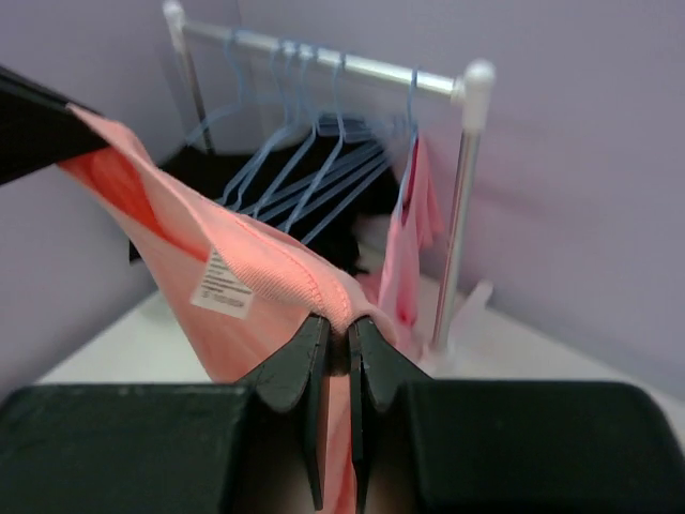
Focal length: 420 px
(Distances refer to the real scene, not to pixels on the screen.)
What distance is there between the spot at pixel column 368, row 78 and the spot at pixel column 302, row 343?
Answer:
It comes to 17.0 inches.
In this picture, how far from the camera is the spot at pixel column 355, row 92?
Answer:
I'd estimate 29.3 inches.
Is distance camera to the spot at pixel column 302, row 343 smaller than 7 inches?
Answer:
Yes.
